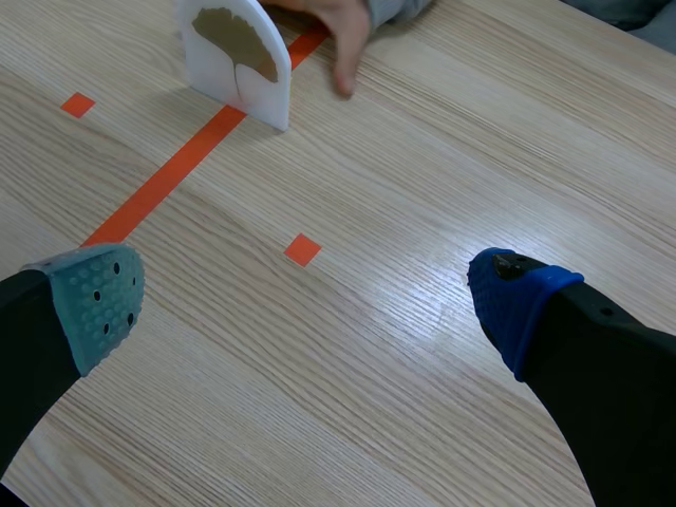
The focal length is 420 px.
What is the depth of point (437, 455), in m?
0.26
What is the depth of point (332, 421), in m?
0.26
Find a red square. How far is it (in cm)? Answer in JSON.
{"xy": [303, 248], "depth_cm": 29.9}
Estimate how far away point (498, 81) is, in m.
0.39
